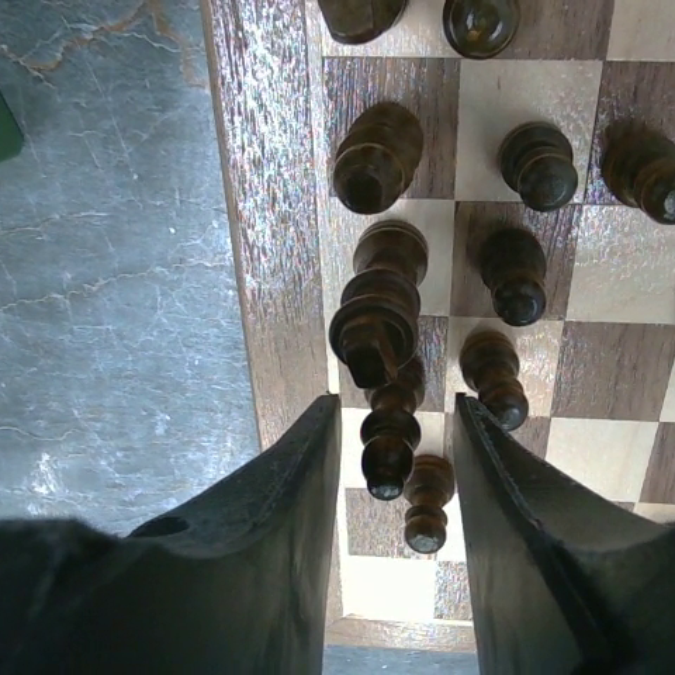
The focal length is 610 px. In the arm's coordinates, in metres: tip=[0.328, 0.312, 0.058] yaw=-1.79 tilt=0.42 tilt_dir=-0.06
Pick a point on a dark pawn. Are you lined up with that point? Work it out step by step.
Dark pawn: pixel (513, 263)
Spot straight below the gripper: (397, 410)
Offset right in the image: about 0.025 m
Offset up in the image: about 0.037 m
Image right, in the arm's axes = (cos(yaw), sin(yaw)) = (cos(-1.79), sin(-1.79)) = (-0.217, -0.976)
Image up, in the arm's axes = (-sin(yaw), cos(yaw)) = (0.976, -0.217)
Move = offset right * image right + offset up * image up = 0.025 * (-0.217, -0.976) + 0.037 * (0.976, -0.217) = (0.031, -0.032) m
Goal = tip + move = (0.328, 0.312) + (0.031, -0.032) = (0.359, 0.280) m
Distance to move = sqrt(0.031^2 + (-0.032)^2) = 0.045 m
Lined up (within 0.02 m)? 0.045 >= 0.02, so no
